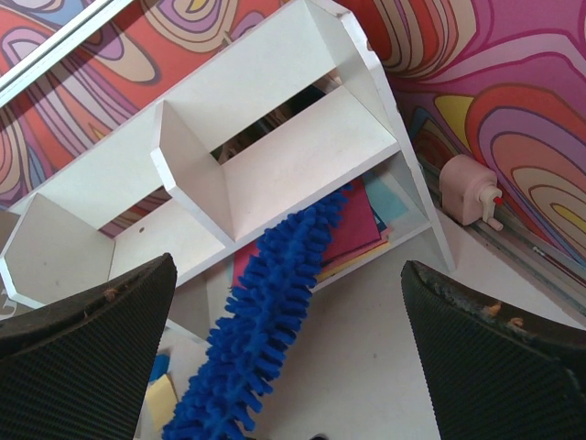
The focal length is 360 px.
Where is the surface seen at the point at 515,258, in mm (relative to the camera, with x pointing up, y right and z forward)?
(-47, 297, 478)

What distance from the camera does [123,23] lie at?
60.3cm

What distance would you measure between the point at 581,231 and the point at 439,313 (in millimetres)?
417

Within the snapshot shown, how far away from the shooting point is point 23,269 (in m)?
0.352

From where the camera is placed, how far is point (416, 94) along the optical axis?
544 millimetres

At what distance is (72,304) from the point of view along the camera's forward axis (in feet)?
0.302

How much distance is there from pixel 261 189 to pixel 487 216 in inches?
12.99

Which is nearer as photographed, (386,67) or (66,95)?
(386,67)

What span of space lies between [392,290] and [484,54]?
0.316 m

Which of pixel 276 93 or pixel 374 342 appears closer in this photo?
pixel 276 93

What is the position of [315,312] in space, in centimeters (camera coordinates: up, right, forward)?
(-13.8, 3.7, 56.6)

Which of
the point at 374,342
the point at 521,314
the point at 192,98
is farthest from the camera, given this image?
the point at 374,342

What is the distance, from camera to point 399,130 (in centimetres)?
32.5

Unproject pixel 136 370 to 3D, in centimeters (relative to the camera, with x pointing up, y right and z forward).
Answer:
(-4.7, -4.9, 11.4)

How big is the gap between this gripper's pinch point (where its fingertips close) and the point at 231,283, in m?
0.378

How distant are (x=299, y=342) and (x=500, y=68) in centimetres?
43.0

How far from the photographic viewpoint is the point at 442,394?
0.364ft

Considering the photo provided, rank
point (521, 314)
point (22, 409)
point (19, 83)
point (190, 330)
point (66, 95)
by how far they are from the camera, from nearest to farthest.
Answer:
point (22, 409), point (521, 314), point (190, 330), point (19, 83), point (66, 95)

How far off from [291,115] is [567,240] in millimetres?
403

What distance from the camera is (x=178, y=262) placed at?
0.392m

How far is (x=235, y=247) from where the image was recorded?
36.8 centimetres

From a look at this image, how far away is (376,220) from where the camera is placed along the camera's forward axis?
0.445 metres

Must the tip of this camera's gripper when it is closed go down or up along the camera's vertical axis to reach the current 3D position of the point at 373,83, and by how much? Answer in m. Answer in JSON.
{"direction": "up", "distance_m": 0.132}

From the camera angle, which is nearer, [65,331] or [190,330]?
[65,331]

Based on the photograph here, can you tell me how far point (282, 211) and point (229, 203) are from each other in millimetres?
79

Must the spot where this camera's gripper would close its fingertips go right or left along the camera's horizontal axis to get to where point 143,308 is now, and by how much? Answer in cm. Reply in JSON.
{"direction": "left", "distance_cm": 4.7}

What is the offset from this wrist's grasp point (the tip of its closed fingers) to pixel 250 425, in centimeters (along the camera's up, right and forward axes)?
(-13.8, -3.0, 12.9)
